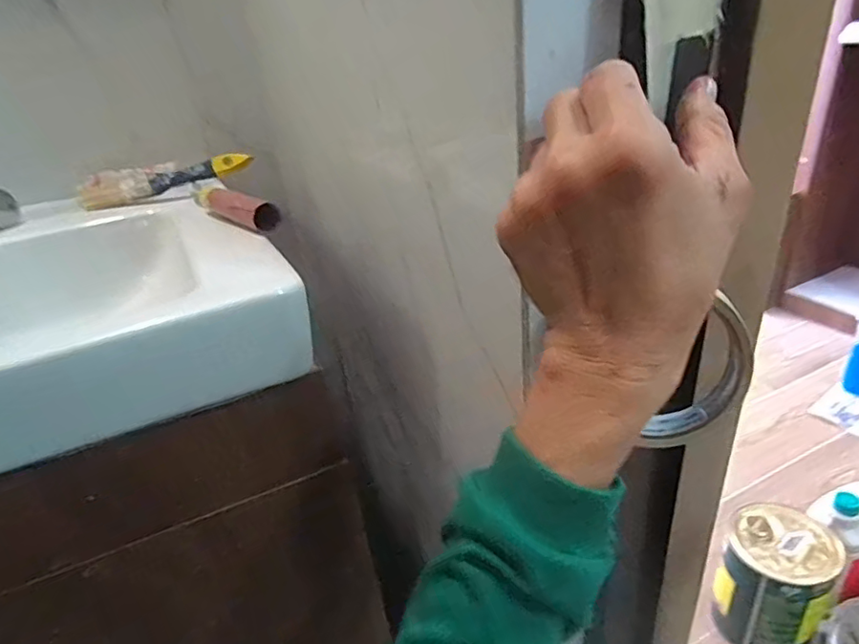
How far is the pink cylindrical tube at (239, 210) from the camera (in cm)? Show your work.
Edge pixels: (197, 194), (280, 223)
True size ≈ 7.7 cm
Apparent size = √((280 − 197)² + (223 − 194)²) = 88 px
Focal length ≈ 570 px
Depth = focal length × true size ÷ apparent size = 570 × 7.7 ÷ 88 = 49.9 cm
